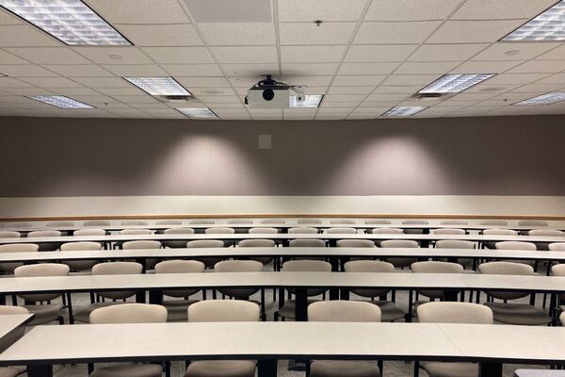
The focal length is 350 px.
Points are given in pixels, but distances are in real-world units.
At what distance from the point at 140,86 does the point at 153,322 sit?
4246mm

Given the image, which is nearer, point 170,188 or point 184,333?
point 184,333

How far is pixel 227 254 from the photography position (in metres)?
4.43

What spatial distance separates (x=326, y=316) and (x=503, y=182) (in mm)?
8051

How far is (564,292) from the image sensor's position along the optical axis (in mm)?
3109

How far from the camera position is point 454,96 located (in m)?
6.31

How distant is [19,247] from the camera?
4.99 metres

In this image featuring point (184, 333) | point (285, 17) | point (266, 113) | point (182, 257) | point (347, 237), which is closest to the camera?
point (184, 333)

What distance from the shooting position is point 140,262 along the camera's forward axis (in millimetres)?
4578

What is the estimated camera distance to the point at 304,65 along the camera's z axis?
4.42 m

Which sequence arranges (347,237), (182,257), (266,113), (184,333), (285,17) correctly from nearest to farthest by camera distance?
(184,333), (285,17), (182,257), (347,237), (266,113)

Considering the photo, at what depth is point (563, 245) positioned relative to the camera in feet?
16.9

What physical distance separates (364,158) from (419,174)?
144cm

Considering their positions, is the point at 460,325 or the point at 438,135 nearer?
the point at 460,325

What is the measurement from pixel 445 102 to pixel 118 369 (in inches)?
270

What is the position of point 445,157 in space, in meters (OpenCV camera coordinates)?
(4.15, -0.78, 8.77)

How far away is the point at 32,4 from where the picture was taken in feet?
9.59

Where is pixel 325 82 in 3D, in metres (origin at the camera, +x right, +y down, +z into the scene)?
(0.65, -1.60, 5.22)

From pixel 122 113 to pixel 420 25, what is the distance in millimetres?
6984

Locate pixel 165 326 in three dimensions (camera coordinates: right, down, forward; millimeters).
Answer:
(-778, 916, 2295)

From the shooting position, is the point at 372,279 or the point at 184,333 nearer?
the point at 184,333

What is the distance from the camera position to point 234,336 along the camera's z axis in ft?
7.06

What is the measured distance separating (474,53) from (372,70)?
1189 mm
